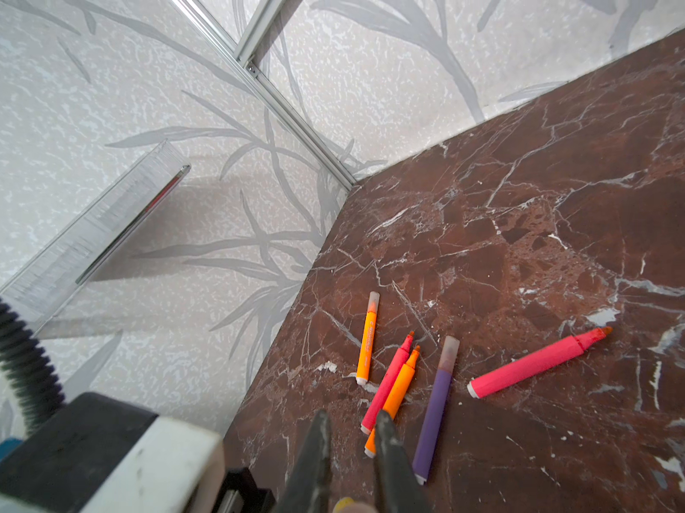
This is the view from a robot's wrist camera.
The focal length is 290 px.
> At what distance from the camera does the red-pink pen near (388, 381) appear? Report lengths in centimeters.
~33.9 centimeters.
> Which object lies further away from the lens, pixel (323, 462) or the capped orange pen near (367, 340)?
The capped orange pen near (367, 340).
> quick check: the capped purple pen near (437, 400) or pixel (362, 257) closer to cam?
The capped purple pen near (437, 400).
> Is pixel (189, 482) at a shallower depth than pixel (628, 487)? (yes/no)
Yes.
> Is pixel (171, 108) less than 90 centimeters away from where the picture was taken? (yes/no)
Yes.
> How far is pixel (475, 140) from me, looking through this camera? Report lengths in centimeters.
~52.0 centimeters.
> camera to pixel (138, 184) distance pls
Report lengths in centimeters.
~46.4 centimeters.
